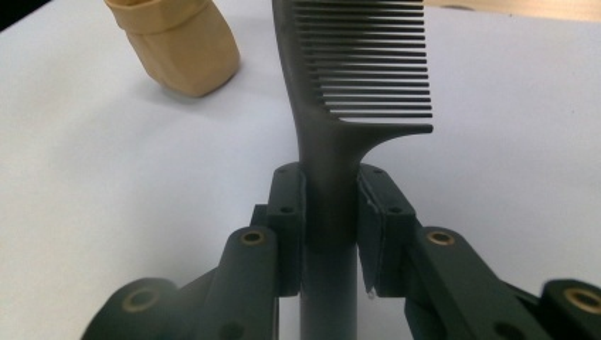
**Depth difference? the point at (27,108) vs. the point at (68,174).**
6.8 centimeters.

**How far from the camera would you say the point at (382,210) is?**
7.3 centimeters.

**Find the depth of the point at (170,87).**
25.6 centimeters.

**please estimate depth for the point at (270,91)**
24.5 centimeters.

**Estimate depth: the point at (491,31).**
23.5 centimeters.

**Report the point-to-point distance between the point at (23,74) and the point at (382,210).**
44.4 centimeters.

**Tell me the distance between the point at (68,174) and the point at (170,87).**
10.3 centimeters.

